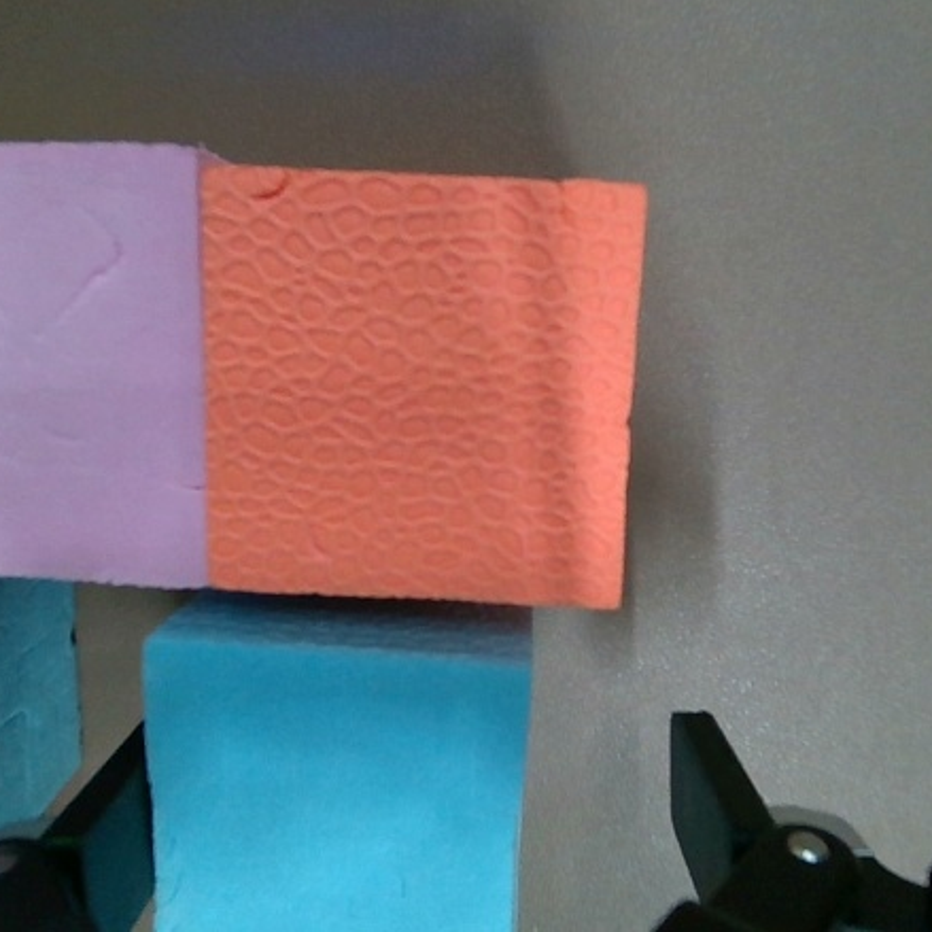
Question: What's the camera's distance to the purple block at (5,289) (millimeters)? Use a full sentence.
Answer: Seen from the camera, the purple block at (5,289) lies at a depth of 114 mm.

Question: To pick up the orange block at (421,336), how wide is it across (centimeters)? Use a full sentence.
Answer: The orange block at (421,336) is roughly 5.7 cm across.

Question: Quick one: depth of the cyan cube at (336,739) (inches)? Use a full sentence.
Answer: The cyan cube at (336,739) is at a depth of 4.7 in.

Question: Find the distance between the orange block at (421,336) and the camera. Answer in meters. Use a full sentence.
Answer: The camera sees the orange block at (421,336) at a depth of 0.110 m.

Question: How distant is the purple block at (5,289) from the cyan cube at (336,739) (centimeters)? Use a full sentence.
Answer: The distance from the cyan cube at (336,739) to the purple block at (5,289) is 8.0 cm.

